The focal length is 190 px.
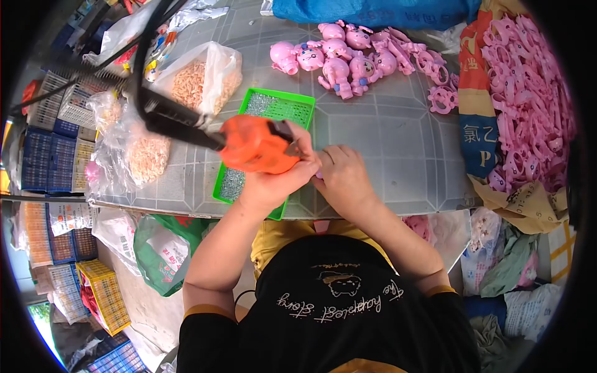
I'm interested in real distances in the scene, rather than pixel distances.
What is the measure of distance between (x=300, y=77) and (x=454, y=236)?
807 millimetres

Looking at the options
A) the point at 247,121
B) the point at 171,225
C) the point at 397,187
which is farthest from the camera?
the point at 171,225

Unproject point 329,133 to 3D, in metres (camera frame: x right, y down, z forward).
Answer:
(0.078, -0.099, 0.375)

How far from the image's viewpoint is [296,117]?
37.4cm

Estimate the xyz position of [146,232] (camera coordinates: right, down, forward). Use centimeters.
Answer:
(-58.5, 20.3, 58.7)

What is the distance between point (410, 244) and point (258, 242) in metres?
0.38

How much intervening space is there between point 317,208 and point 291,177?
0.20 meters

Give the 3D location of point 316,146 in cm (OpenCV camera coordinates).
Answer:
(5.1, -7.1, 37.3)

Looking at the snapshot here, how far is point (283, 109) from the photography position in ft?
1.24

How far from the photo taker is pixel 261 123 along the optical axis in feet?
0.37

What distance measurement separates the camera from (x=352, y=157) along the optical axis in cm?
29.0

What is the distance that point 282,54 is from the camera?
1.172 ft

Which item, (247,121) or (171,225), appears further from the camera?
(171,225)

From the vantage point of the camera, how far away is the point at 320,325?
17.6cm

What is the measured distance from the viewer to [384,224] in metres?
0.27

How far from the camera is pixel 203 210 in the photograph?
0.39m

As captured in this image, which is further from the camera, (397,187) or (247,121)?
(397,187)

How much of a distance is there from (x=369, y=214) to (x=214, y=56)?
0.42 metres

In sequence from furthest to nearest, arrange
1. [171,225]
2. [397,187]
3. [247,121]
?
[171,225] > [397,187] > [247,121]

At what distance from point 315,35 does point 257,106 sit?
10.62 inches

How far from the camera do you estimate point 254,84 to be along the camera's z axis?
401 mm

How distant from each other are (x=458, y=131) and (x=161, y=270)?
45.35 inches
